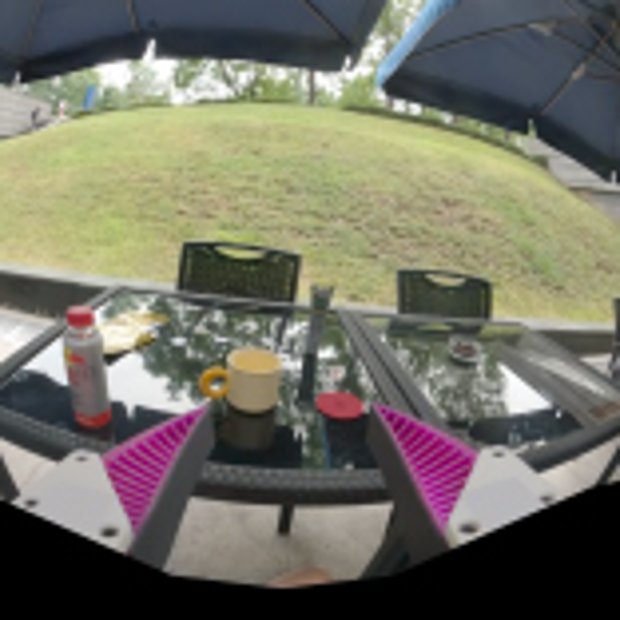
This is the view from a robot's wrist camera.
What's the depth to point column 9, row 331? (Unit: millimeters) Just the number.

1922

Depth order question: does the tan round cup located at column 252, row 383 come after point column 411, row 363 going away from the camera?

No.

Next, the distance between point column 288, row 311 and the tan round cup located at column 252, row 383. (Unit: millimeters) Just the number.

565

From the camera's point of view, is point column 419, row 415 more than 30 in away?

No.

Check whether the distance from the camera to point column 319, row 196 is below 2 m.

No.

